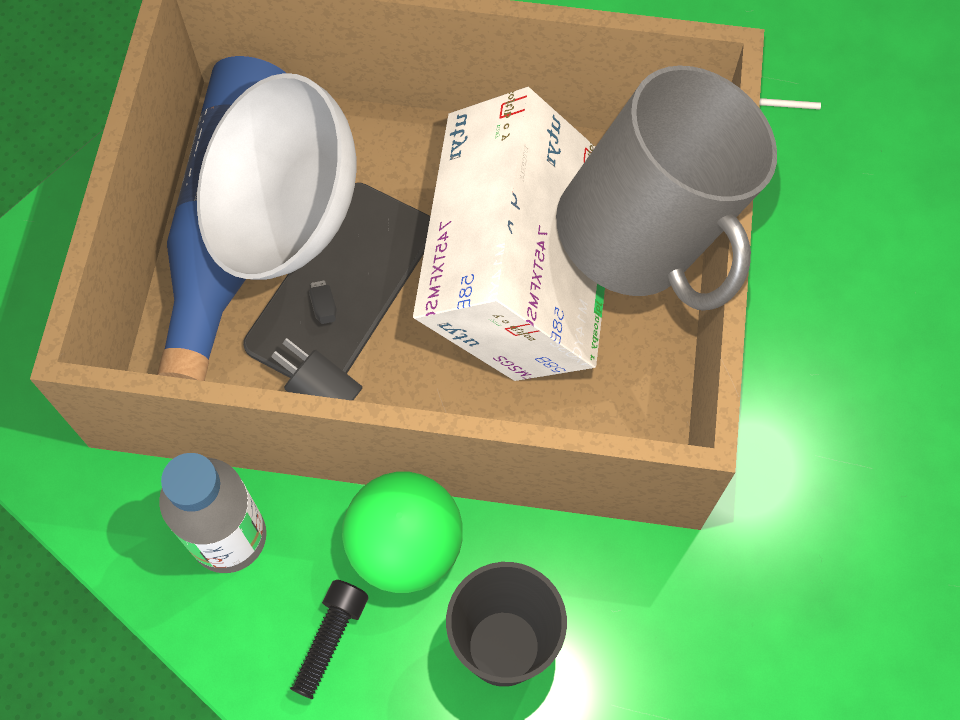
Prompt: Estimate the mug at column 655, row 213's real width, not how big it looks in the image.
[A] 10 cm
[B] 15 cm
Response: [A] 10 cm

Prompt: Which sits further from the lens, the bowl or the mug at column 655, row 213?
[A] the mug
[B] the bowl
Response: [B] the bowl

